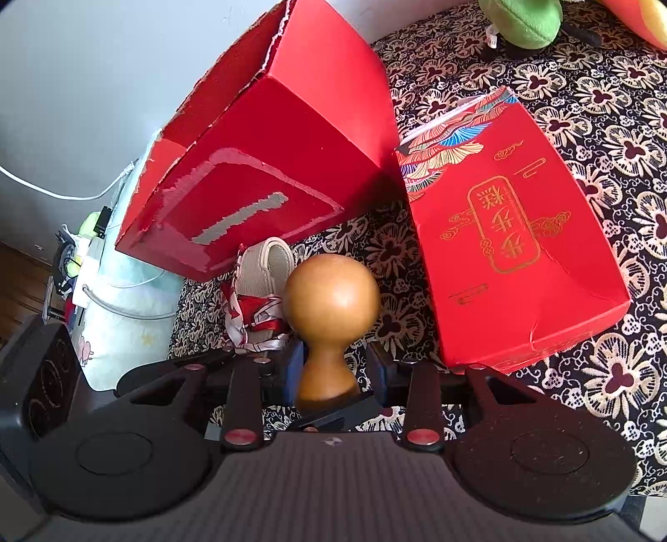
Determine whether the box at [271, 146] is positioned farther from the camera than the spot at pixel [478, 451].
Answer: Yes
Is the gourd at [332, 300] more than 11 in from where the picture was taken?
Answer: No
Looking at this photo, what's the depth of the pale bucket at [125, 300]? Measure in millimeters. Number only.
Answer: 432
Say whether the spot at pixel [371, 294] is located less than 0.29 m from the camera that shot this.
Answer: Yes
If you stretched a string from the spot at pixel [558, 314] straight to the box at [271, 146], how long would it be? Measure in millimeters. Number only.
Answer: 167
